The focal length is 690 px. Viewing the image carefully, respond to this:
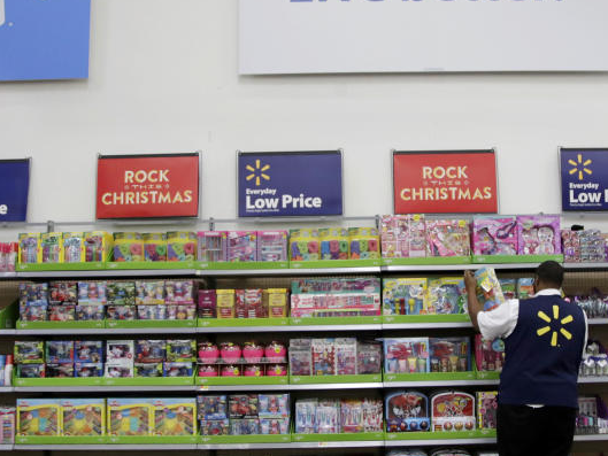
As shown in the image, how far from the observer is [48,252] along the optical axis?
518 centimetres

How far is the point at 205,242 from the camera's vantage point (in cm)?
508

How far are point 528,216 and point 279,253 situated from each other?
1.83m

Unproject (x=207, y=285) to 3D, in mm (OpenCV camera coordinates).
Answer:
(-732, 437, 5346)

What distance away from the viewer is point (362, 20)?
18.1ft

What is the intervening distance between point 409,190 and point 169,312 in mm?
2030

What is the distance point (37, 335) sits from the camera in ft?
17.7

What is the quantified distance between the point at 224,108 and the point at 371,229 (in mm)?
1605

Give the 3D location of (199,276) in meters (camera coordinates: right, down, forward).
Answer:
(-0.76, 0.35, 5.15)

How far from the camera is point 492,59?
5411 millimetres

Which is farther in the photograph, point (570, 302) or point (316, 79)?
point (316, 79)

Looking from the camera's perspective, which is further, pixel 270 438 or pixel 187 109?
pixel 187 109

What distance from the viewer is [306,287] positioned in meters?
4.94

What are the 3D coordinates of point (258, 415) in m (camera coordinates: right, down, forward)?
(-0.31, 1.29, 4.82)

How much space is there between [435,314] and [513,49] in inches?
90.0

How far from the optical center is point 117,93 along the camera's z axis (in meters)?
5.73

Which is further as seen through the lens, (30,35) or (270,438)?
(30,35)

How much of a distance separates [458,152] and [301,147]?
1.25m

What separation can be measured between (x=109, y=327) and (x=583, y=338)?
3.20 m

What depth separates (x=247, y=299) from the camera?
493cm

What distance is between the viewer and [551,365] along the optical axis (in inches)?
157
